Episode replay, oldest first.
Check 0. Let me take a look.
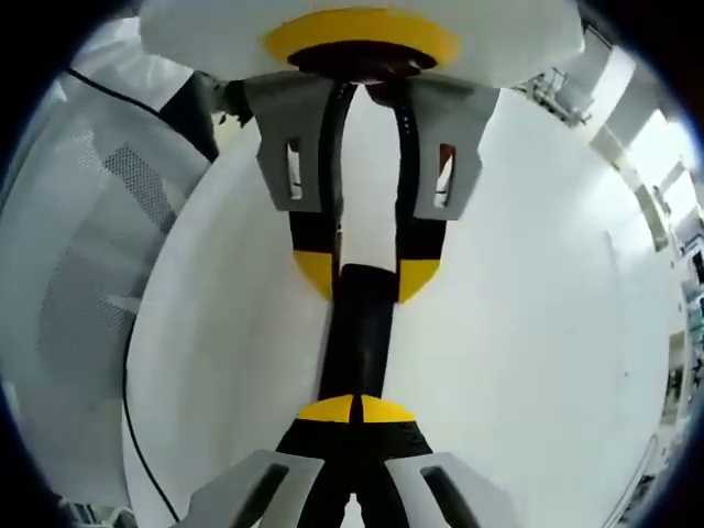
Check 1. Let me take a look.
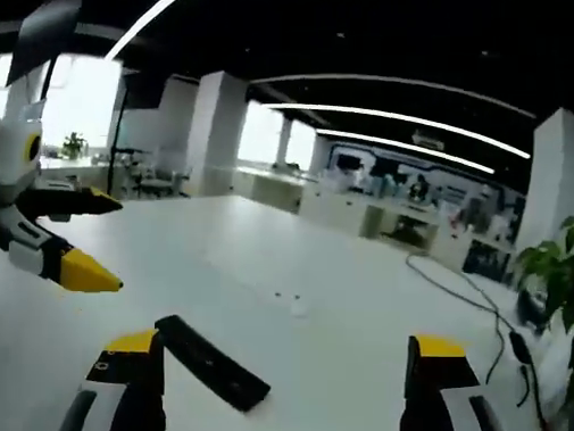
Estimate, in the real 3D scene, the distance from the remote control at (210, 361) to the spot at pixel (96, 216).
Approximately 22.1 inches.
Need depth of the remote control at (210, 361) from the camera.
Approximately 8.0 inches.
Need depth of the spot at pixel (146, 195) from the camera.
Approximately 104.7 inches.
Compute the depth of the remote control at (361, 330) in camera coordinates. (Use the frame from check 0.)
Approximately 5.3 inches.
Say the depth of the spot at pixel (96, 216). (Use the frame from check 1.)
Approximately 20.0 inches.
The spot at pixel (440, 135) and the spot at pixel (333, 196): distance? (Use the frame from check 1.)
Approximately 115.8 inches.
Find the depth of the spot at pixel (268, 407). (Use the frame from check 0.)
Approximately 5.2 inches.
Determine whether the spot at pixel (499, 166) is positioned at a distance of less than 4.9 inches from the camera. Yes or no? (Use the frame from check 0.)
No.
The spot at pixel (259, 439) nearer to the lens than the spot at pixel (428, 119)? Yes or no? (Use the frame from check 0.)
No.
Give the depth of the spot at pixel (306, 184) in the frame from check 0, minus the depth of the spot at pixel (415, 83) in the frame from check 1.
-112.6 inches.
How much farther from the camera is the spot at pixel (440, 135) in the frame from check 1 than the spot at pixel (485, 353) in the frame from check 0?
141.2 inches.
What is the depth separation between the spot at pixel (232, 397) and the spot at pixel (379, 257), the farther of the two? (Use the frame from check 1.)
Approximately 19.7 inches.
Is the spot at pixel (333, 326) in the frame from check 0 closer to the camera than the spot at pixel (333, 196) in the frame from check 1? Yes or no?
Yes.
